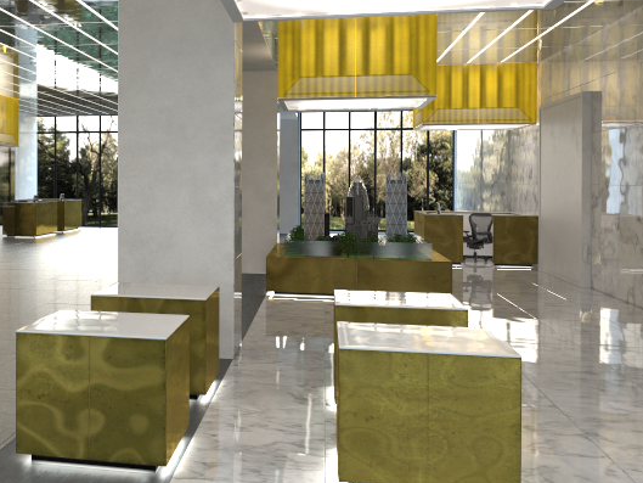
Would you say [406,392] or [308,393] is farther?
[308,393]

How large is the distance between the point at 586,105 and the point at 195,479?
20.3 m

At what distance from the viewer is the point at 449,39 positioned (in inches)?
1069

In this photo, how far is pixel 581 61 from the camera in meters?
28.0

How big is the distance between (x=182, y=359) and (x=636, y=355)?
9005 mm

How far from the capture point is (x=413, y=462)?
860 cm

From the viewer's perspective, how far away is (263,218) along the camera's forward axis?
93.0 ft

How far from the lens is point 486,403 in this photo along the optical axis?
8568mm

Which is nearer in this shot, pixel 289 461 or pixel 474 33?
pixel 289 461

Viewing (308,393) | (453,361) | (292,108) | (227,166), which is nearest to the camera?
(453,361)

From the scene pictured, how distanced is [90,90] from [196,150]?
84.1ft

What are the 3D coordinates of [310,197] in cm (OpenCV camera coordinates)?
(-28, -101, 2507)

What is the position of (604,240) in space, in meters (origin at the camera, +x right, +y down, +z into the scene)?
(5.92, -0.07, 25.99)

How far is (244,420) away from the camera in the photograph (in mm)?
10962

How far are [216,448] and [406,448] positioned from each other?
194cm

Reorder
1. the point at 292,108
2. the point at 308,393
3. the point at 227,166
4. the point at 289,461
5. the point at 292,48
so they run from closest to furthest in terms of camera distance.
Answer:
the point at 289,461, the point at 308,393, the point at 227,166, the point at 292,48, the point at 292,108

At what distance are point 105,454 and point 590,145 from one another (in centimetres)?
2040

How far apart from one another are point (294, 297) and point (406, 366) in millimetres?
14328

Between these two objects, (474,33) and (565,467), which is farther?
(474,33)

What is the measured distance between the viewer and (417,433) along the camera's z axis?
8.59 meters

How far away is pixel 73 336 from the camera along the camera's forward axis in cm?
856

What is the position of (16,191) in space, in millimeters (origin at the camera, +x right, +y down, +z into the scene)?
(-14619, -2384, 49781)

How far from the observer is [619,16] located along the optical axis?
2432cm
